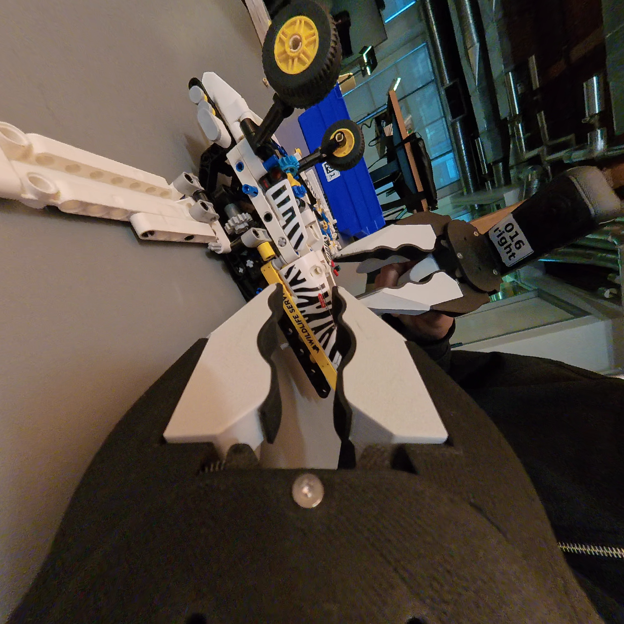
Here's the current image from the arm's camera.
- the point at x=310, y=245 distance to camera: 16.5 centimetres
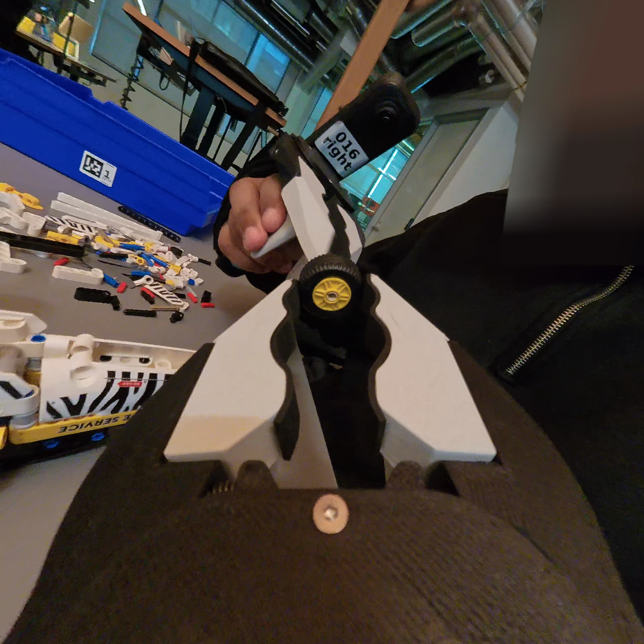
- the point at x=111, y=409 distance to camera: 13.7 centimetres
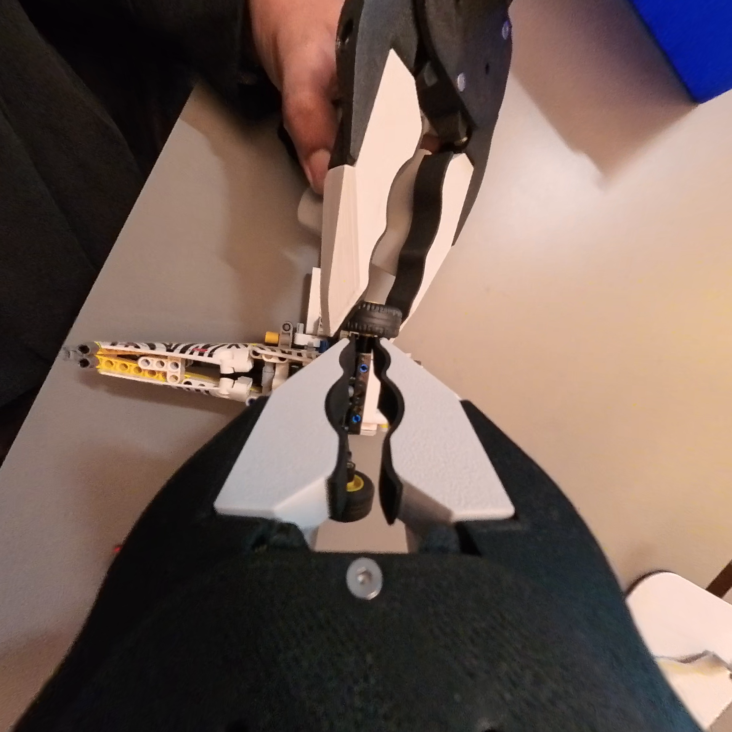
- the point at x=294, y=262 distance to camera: 22.6 centimetres
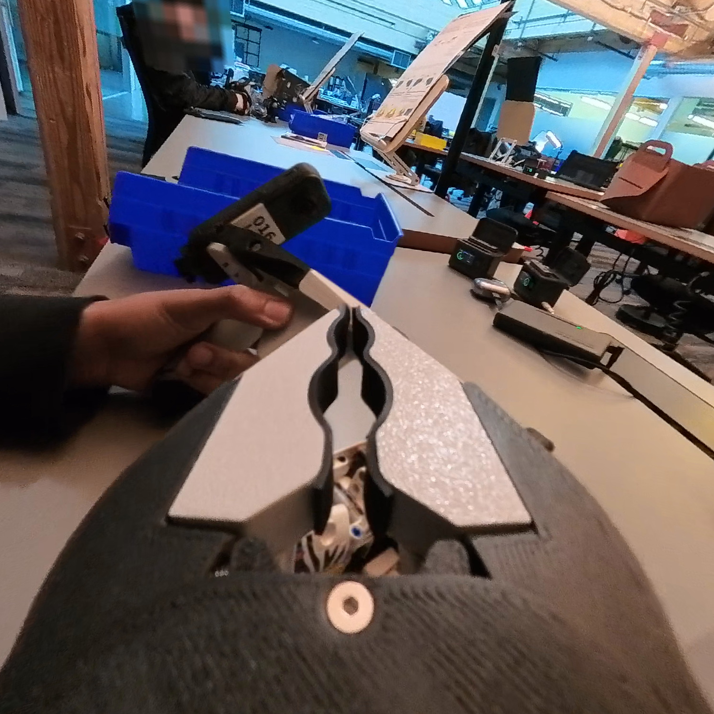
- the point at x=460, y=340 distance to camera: 46.0 centimetres
